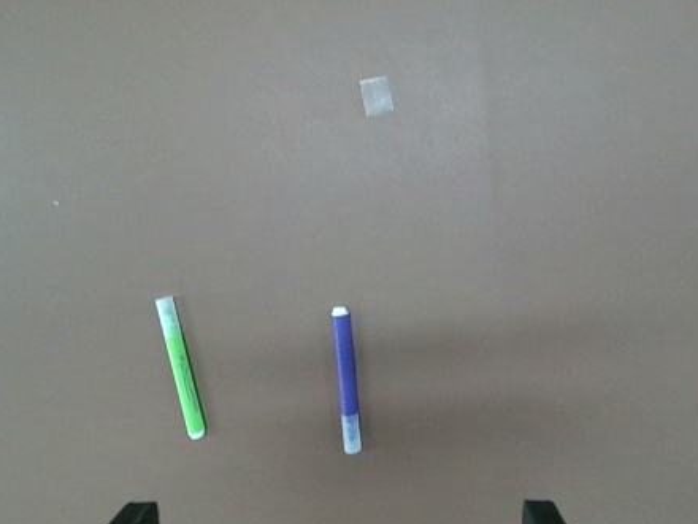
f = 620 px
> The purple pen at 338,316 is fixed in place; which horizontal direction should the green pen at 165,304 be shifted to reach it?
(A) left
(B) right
B
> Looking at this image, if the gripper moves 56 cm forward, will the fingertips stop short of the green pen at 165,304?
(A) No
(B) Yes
A
